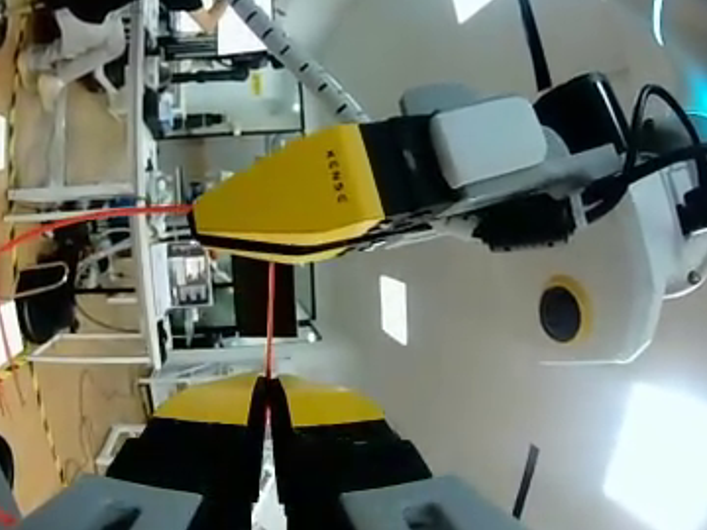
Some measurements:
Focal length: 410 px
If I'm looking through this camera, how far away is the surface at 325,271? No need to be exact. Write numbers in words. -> five hundred ninety-eight centimetres
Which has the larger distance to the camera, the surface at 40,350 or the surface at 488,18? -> the surface at 488,18
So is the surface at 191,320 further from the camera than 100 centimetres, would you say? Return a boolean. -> true
